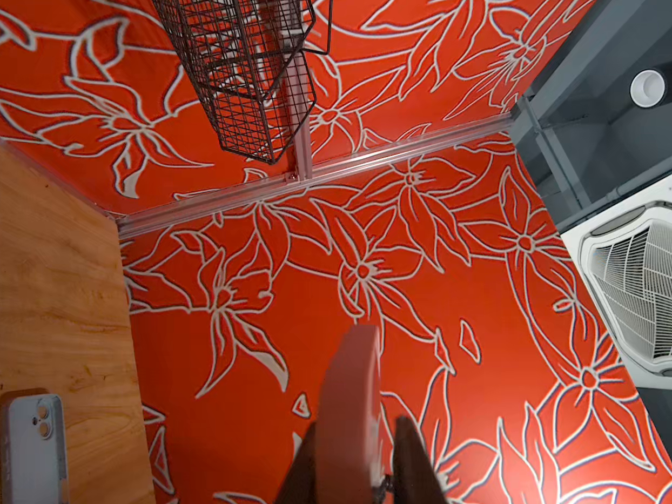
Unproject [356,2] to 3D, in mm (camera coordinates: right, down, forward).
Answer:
(28, -310, 464)

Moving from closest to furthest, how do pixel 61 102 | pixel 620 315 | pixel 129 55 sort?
pixel 129 55
pixel 61 102
pixel 620 315

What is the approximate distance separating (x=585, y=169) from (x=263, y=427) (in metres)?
2.870

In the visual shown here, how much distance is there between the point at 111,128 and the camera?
550 mm

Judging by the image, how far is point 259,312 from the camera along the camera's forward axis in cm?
77.9

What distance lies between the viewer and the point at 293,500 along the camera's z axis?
0.069 meters

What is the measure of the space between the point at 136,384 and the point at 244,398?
7.60 inches

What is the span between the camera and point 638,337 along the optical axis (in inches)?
78.38

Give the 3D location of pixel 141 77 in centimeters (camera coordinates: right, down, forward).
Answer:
(-25.8, -21.9, 48.5)

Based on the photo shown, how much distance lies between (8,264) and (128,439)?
30.1 centimetres

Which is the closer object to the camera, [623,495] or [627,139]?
[623,495]

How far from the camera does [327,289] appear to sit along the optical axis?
31.31 inches

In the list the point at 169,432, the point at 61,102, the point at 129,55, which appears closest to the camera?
the point at 129,55

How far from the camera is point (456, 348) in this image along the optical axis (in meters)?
0.769

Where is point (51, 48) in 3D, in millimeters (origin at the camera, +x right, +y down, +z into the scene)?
(-320, -216, 415)

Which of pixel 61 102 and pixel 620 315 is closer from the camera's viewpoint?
pixel 61 102

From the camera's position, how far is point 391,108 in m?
0.714

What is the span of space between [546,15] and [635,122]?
2.555 metres

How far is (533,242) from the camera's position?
83.1 centimetres

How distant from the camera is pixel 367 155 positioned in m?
0.849

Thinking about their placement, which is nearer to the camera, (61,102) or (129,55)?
(129,55)

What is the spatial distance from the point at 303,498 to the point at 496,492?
80.9 centimetres

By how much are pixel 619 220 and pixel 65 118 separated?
2368 mm
